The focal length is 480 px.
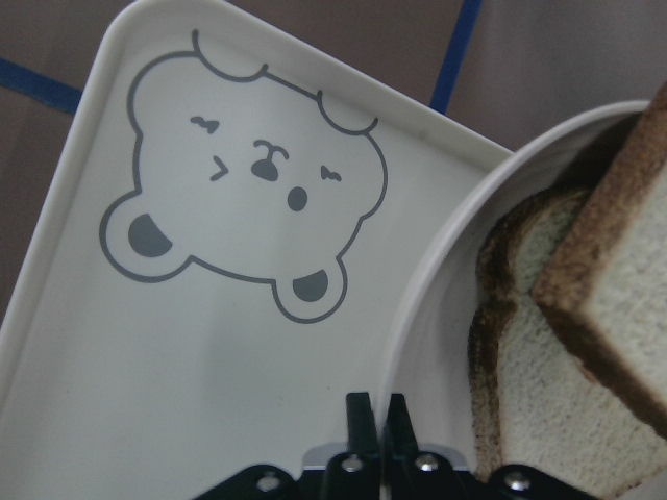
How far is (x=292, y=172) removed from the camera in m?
0.211

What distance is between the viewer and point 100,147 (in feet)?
0.589

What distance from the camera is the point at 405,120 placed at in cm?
23.0

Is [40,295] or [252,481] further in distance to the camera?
[40,295]

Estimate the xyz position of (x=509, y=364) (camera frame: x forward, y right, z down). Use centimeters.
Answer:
(17.4, 6.2, 4.0)

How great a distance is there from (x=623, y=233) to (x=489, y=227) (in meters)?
0.041

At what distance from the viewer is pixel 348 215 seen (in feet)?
0.732

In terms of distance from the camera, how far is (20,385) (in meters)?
0.172

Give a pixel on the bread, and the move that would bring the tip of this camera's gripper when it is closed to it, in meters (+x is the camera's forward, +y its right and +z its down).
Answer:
(615, 282), offset (-0.017, 0.070, -0.048)

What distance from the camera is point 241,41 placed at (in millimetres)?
199

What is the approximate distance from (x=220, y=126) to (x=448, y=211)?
0.119 meters

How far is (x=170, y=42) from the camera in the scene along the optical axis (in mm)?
189

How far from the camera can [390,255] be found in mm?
233

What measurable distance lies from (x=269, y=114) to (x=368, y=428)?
0.135m

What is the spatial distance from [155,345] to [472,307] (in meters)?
0.123

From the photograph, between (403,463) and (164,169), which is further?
(164,169)

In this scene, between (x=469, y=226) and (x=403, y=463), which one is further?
(x=469, y=226)

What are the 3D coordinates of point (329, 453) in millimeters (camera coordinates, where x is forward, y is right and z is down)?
(129, -2, 54)
